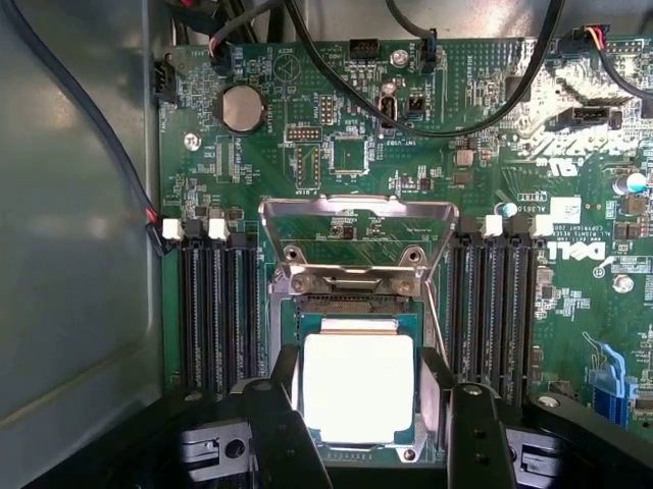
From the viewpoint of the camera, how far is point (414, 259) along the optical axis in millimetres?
186

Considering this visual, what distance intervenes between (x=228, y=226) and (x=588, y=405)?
0.188m

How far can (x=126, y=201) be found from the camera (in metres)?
0.168

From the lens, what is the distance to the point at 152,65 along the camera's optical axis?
182 millimetres

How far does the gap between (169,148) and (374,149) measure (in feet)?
0.317

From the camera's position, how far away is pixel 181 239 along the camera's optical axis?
176mm

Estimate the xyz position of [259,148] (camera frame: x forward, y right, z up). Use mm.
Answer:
(187, -31, 47)

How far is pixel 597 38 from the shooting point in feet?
0.517

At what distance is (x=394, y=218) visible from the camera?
184mm

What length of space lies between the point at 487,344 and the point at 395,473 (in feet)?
0.397

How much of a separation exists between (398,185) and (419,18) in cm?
8.2

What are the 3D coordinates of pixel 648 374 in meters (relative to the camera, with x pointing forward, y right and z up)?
(0.182, 0.148, -0.057)

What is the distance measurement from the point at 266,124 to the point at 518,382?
166 millimetres

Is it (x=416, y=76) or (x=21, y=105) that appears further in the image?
(x=416, y=76)

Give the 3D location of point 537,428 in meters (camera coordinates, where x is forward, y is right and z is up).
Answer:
(0.095, 0.051, -0.043)

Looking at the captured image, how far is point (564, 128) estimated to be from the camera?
0.177 meters

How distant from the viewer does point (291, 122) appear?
7.28 inches

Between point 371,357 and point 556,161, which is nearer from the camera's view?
point 371,357

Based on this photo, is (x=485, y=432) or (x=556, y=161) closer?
(x=485, y=432)

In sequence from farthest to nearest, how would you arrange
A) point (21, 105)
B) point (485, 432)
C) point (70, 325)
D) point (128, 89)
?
point (128, 89), point (70, 325), point (21, 105), point (485, 432)

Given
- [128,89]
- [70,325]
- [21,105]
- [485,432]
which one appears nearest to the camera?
[485,432]

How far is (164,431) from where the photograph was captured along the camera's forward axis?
0.087 m

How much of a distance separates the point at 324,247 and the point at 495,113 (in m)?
0.093
